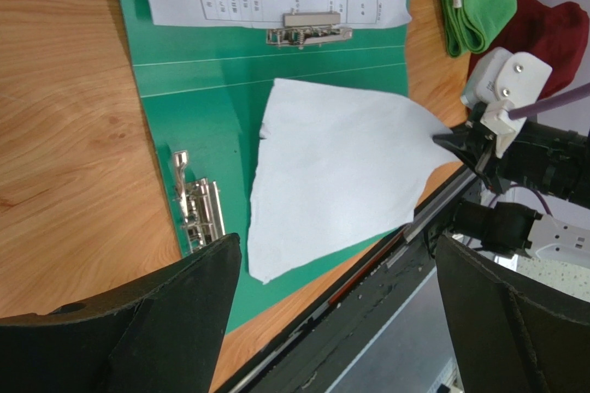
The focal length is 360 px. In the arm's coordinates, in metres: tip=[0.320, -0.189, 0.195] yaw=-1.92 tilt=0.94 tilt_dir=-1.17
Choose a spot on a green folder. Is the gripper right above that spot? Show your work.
Green folder: at (206, 69)
Going straight down, the gripper lands at: (169, 173)
Gap right in the image ~ 0.036 m
Gap up in the image ~ 0.078 m
Image right, in the arm's axes = (cos(yaw), sin(yaw)) = (cos(-1.92), sin(-1.92)) = (-0.342, -0.940)
Image up, in the arm's axes = (-sin(yaw), cos(yaw)) = (0.940, -0.342)
Move = gap right * image right + gap up * image up = 0.036 * (-0.342, -0.940) + 0.078 * (0.940, -0.342) = (0.061, -0.061) m
Goal = tip + move = (0.320, -0.189) + (0.061, -0.061) = (0.381, -0.250) m
Distance to move = sqrt(0.061**2 + (-0.061)**2) = 0.086 m
Lined up (within 0.02 m)? 0.086 >= 0.02, so no
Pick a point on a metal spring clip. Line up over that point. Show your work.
Metal spring clip: at (308, 29)
Going straight down, the gripper lands at: (169, 173)
Gap right in the image ~ 0.140 m
Gap up in the image ~ 0.119 m
Image right, in the arm's axes = (cos(yaw), sin(yaw)) = (cos(-1.92), sin(-1.92)) = (-0.342, -0.940)
Image up, in the arm's axes = (-sin(yaw), cos(yaw)) = (0.940, -0.342)
Move = gap right * image right + gap up * image up = 0.140 * (-0.342, -0.940) + 0.119 * (0.940, -0.342) = (0.064, -0.172) m
Goal = tip + move = (0.320, -0.189) + (0.064, -0.172) = (0.384, -0.361) m
Distance to move = sqrt(0.064**2 + (-0.172)**2) = 0.184 m
Lined up before moving (within 0.02 m)? 0.184 >= 0.02, so no
